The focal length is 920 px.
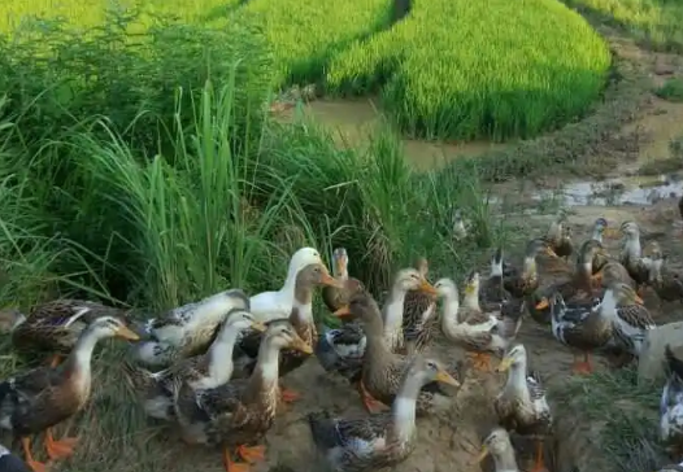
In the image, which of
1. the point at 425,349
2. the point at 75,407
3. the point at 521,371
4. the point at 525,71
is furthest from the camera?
the point at 525,71

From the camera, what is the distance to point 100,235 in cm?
572

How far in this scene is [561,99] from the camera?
43.8ft

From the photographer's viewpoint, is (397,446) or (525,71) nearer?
(397,446)

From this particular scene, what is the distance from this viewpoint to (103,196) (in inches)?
218

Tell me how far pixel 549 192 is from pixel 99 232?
611cm

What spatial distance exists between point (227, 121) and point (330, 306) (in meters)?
1.29

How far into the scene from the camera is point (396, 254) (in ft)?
20.2

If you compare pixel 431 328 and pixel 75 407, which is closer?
pixel 75 407

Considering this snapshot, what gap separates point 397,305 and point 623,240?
3340 mm

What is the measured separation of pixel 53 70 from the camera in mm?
6299

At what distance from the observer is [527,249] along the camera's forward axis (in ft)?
23.8

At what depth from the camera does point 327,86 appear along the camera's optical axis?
15.0 meters

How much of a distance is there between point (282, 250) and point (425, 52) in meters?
9.96

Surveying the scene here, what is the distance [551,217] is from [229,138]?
4.30m

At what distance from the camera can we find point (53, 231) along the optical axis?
5683 mm

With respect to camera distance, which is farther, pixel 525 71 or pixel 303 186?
pixel 525 71

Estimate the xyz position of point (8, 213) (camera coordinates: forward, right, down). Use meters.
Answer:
(5.23, -1.89, -0.13)

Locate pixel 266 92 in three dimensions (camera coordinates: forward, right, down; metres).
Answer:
(6.75, -0.55, -1.06)

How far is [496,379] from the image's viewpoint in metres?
5.60

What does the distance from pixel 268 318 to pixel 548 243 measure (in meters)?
3.57

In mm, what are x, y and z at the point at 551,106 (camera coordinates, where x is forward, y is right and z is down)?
(13033, 2997, -1846)

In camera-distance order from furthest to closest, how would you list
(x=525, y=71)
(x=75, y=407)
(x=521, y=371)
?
(x=525, y=71), (x=521, y=371), (x=75, y=407)
